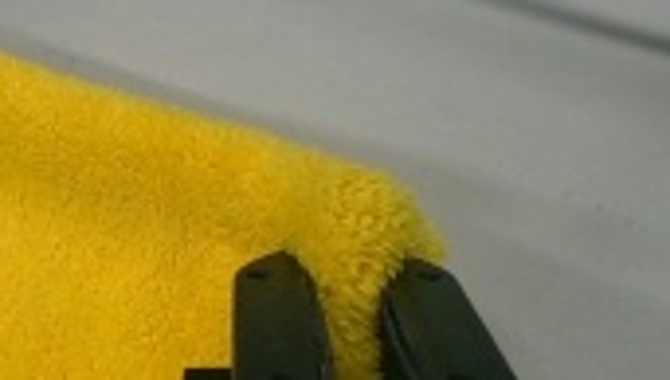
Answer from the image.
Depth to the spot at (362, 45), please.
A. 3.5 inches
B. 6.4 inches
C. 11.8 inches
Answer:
B.
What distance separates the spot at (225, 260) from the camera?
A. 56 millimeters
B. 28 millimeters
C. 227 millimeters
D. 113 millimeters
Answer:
D.
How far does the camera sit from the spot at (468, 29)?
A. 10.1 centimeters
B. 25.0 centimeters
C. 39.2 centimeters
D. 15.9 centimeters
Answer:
D.
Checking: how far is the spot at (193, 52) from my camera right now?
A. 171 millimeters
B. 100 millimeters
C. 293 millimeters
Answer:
A.
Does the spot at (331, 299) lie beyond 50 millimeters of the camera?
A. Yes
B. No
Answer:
A.
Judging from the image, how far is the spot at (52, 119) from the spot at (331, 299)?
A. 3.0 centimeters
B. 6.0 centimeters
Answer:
B.
